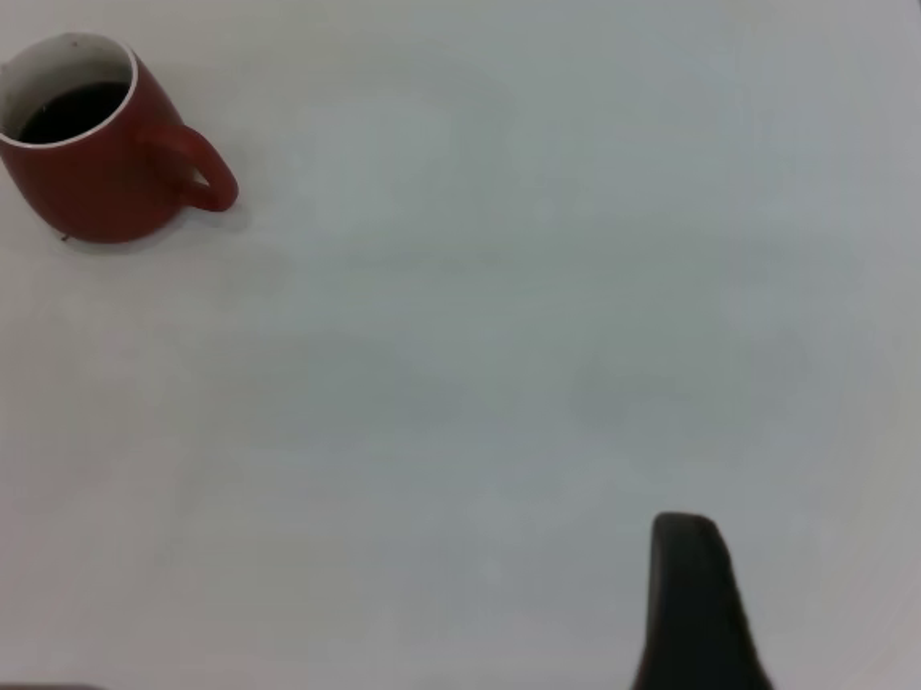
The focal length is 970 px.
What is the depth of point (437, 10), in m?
0.63
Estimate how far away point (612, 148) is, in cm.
58.3
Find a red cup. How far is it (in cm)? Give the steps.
Location: (113, 183)
Opposite edges: (32, 207), (166, 95)
Span in pixels = √((166 - 32)² + (207 - 95)²) = 175 px
Real span ≈ 9.2 cm
Depth = focal length · real span / span in pixels = 970 · 9.2 / 175 = 51.0 cm
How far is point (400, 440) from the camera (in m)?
0.49
